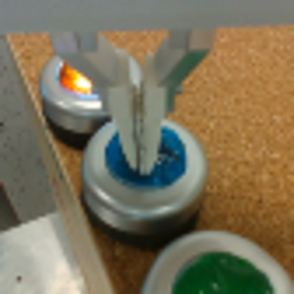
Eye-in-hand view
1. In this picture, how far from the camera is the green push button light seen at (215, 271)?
Looks like 0.151 m.
